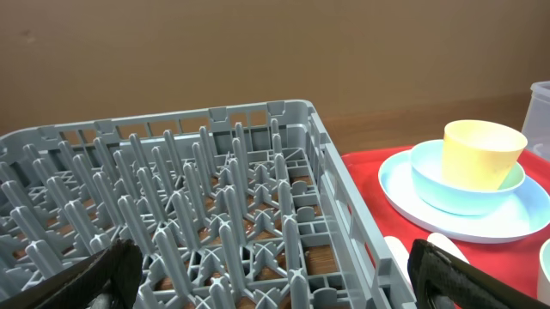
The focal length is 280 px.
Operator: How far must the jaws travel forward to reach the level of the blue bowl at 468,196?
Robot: Roughly 7.2 inches.
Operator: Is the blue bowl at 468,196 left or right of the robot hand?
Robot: Right.
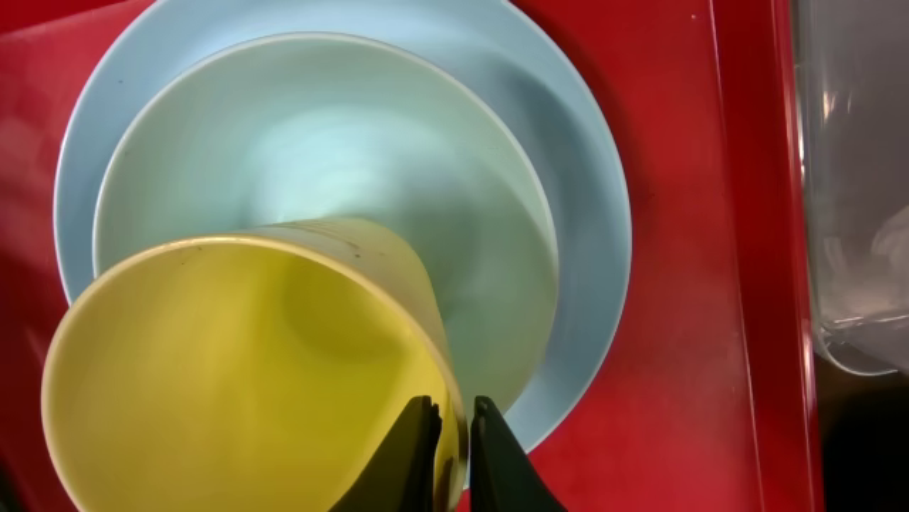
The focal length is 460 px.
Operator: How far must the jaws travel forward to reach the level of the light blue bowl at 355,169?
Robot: Roughly 3.4 inches.
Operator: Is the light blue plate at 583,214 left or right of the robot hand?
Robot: Right.
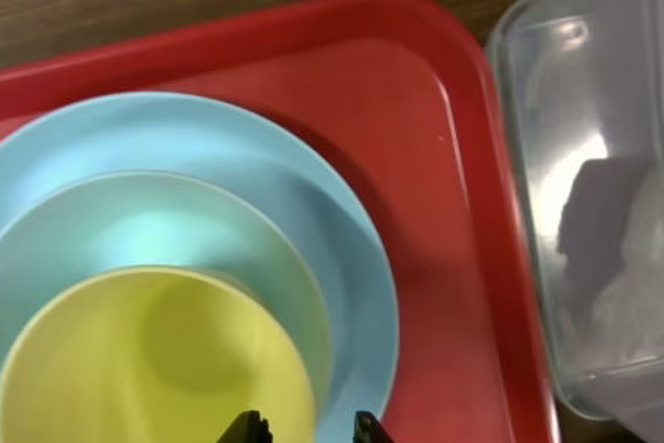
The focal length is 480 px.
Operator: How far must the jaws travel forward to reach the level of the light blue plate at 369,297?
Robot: Roughly 3.9 inches.
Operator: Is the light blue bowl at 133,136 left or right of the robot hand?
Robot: Left.
